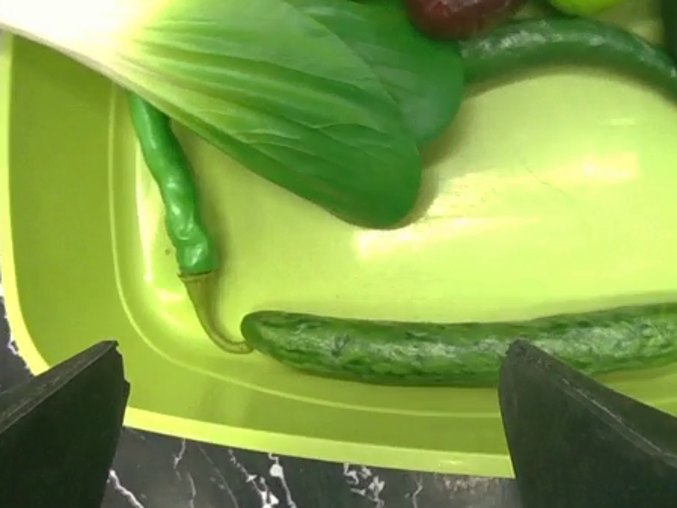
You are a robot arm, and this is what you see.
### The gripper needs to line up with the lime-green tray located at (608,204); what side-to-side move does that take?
Right by 0.133 metres.

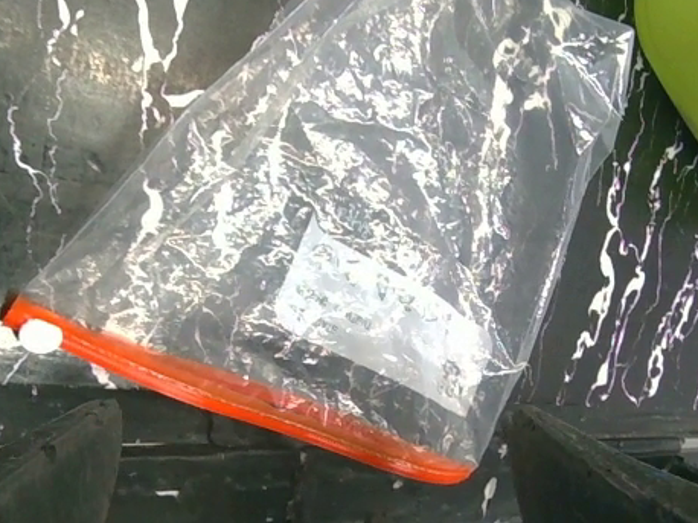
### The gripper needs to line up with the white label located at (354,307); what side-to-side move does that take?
Right by 0.020 metres.

